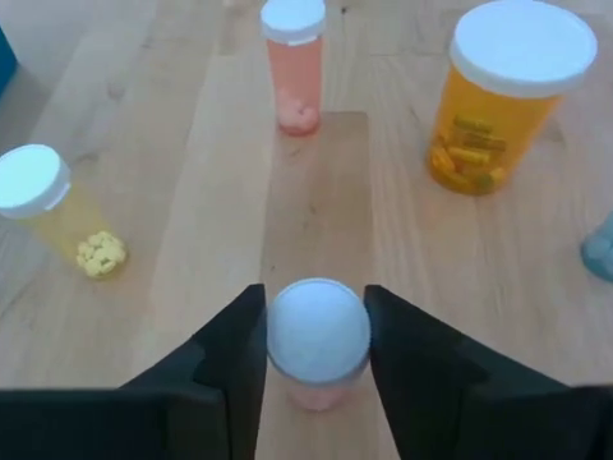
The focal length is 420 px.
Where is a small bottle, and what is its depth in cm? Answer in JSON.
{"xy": [31, 193], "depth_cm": 13.0}
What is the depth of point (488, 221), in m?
0.179
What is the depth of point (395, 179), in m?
0.195
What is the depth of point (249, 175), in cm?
20.4
